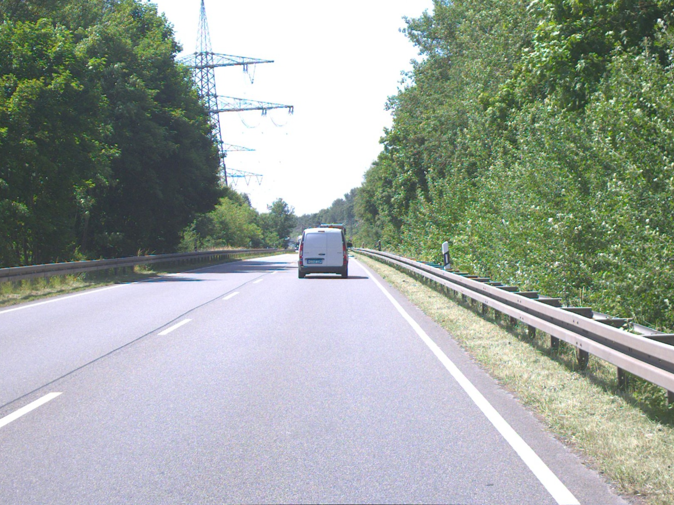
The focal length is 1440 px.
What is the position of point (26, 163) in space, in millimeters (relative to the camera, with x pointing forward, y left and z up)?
(45340, 9755, 2784)

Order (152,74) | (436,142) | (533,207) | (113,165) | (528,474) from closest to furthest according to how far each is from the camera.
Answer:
(528,474) → (533,207) → (113,165) → (152,74) → (436,142)

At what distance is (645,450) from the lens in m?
9.36

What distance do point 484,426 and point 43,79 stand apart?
40946 millimetres

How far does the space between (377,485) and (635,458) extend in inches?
71.0

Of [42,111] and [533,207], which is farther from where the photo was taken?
[42,111]

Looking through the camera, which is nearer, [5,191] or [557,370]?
[557,370]

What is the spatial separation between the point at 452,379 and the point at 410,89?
6262cm

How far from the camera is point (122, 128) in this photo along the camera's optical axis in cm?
6044

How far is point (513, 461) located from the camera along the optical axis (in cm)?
962

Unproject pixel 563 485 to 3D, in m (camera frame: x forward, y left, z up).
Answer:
(8.66, -1.36, -1.39)

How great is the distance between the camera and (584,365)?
14.8 m

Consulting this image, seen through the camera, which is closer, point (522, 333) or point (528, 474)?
point (528, 474)

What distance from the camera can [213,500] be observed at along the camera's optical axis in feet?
27.0

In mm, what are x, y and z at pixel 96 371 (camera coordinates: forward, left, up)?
(15795, 2627, -1293)

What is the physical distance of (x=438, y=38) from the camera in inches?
2780

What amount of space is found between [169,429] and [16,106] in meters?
34.9

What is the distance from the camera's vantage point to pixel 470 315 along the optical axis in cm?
2494

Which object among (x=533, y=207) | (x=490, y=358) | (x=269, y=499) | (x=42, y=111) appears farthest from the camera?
(x=42, y=111)

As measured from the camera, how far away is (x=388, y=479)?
8.86 m

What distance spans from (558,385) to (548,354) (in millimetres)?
3167

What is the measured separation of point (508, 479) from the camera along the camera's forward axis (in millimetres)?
8827

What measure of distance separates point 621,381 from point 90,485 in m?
6.19
